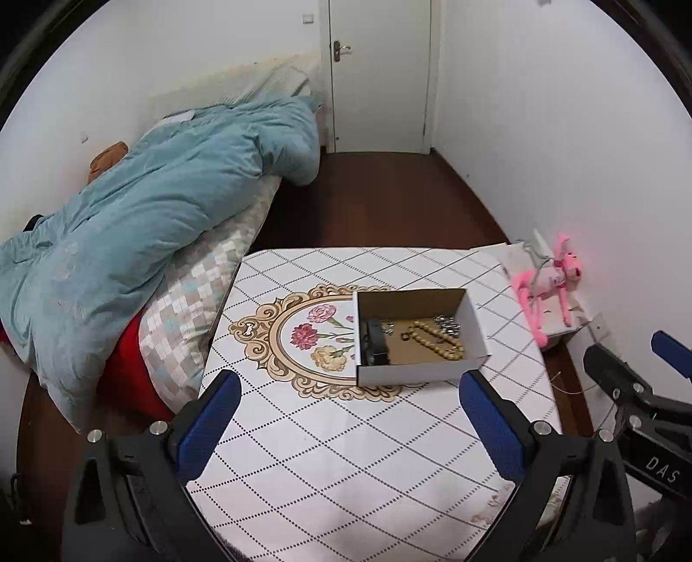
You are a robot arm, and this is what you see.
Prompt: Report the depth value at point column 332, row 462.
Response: 29.5cm

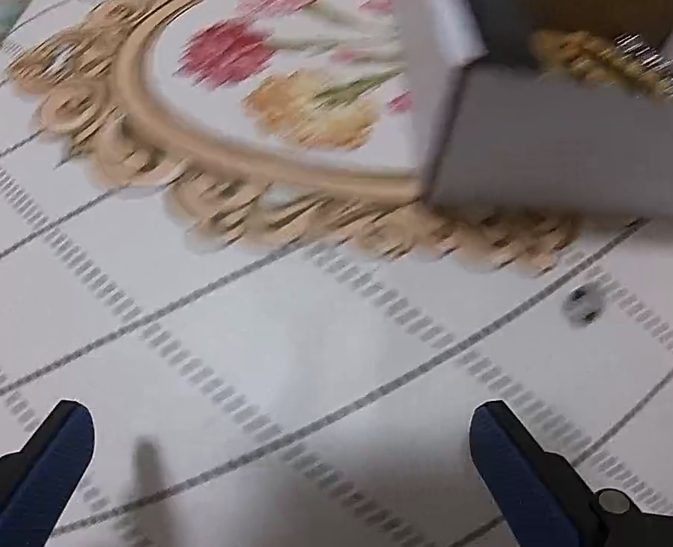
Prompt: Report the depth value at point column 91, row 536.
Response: 12.1cm

